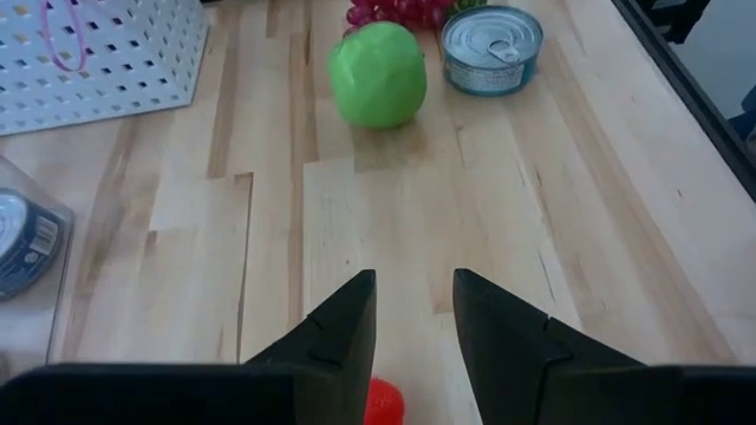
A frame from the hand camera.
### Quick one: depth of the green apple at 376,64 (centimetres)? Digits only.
27.6

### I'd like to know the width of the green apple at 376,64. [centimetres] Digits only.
7.3

